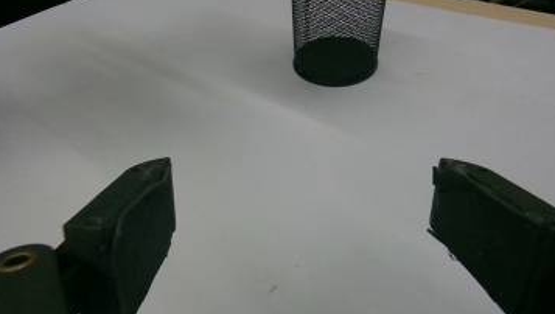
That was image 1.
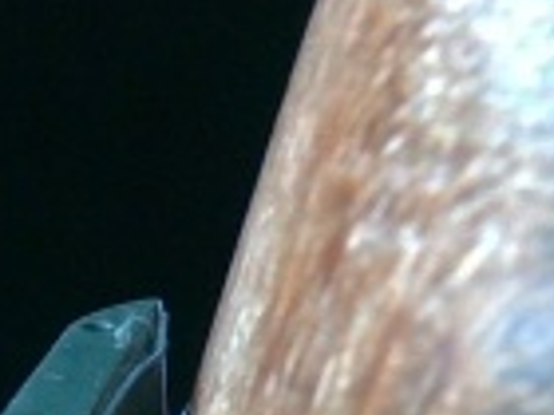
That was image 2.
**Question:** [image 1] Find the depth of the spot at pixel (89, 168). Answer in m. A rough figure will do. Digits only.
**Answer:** 0.26

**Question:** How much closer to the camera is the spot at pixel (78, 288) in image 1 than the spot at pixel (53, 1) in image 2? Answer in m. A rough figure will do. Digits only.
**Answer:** 1.15

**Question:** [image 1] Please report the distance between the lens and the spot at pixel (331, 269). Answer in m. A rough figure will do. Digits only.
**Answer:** 0.19

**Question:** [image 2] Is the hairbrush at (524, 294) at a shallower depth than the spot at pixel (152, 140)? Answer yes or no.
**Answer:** yes

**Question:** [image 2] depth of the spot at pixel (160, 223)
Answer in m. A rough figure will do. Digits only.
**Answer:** 1.32

